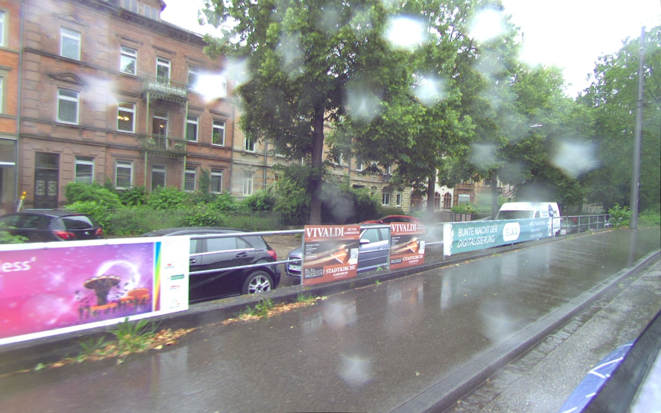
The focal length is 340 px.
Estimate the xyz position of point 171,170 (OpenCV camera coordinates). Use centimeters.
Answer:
(-1088, -218, 2408)

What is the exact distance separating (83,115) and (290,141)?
1376 centimetres

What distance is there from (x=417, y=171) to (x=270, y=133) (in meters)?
7.07

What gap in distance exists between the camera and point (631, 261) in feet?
28.0

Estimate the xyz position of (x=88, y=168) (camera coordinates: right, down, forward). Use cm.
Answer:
(-1491, -206, 2143)

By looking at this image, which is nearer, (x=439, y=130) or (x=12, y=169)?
(x=439, y=130)

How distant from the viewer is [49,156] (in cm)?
1965

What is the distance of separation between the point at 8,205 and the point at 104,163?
5.03m

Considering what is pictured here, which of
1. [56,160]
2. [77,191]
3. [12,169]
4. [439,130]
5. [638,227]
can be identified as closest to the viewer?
[439,130]

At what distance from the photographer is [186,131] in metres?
25.4

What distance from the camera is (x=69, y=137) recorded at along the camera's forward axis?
20.1 meters

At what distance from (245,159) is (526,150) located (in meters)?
22.8

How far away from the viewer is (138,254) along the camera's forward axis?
3480 millimetres

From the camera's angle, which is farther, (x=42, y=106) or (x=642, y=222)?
(x=642, y=222)

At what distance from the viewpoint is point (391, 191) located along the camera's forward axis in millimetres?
41592

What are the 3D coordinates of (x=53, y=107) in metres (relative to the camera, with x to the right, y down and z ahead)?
(-15.57, -5.22, 19.52)

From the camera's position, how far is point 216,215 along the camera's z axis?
62.8ft

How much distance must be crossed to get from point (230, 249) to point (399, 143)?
27.0 ft

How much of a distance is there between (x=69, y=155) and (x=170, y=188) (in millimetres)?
5695

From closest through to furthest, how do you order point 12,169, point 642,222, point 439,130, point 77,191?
point 439,130, point 77,191, point 12,169, point 642,222

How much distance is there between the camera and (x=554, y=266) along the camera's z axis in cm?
753

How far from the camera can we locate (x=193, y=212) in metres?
18.3

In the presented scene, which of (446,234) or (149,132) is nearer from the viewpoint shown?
(446,234)
